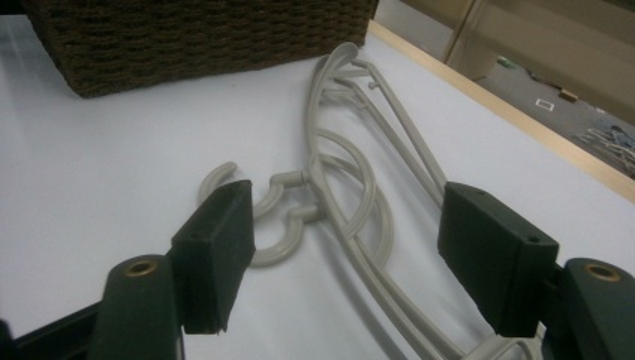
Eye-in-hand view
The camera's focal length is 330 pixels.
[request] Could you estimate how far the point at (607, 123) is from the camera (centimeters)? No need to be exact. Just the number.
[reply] 184
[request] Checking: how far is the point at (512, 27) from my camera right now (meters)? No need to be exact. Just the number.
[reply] 1.38
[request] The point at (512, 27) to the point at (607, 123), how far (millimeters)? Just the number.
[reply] 984
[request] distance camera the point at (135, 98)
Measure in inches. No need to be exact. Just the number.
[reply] 13
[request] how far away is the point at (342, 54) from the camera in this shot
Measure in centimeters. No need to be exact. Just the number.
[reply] 41
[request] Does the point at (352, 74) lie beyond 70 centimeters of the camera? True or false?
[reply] false
